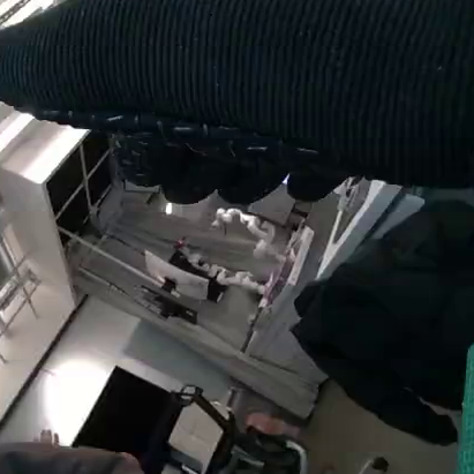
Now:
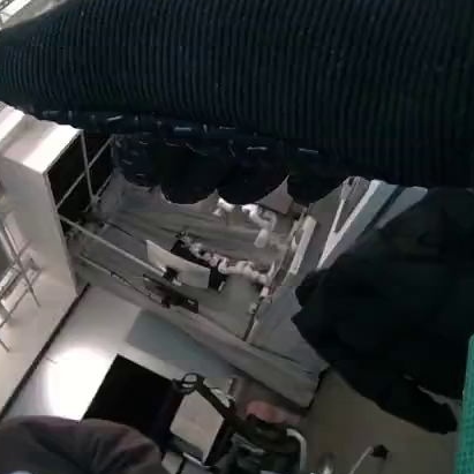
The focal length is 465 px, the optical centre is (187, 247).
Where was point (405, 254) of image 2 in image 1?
[403, 264]
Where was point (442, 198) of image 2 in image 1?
[439, 209]
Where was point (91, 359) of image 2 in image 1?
[89, 370]
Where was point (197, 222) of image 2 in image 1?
[196, 232]
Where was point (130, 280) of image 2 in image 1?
[129, 291]
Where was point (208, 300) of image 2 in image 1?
[206, 311]
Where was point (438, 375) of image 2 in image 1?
[438, 386]
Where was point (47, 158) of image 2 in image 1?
[46, 169]
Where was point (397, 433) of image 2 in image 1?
[397, 444]
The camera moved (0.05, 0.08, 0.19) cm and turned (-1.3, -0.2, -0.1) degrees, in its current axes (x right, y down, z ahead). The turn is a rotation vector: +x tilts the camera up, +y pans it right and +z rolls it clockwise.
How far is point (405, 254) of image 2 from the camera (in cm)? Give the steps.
In image 1: (403, 264)
Lens distortion: small
With the camera's turn undone = (403, 264) rotated by (1.3, 0.2, 0.1) degrees = (405, 254)
Shift in x = 405 - 405 = 0 px, too small to triangulate
Estimated depth ≈ 121.5 cm
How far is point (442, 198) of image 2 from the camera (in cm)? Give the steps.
In image 1: (439, 209)
Lens distortion: small
With the camera's turn undone = (439, 209) rotated by (1.3, 0.2, 0.1) degrees = (442, 199)
Shift in y = 199 - 198 = 1 px, too small to triangulate
Estimated depth ≈ 134.0 cm
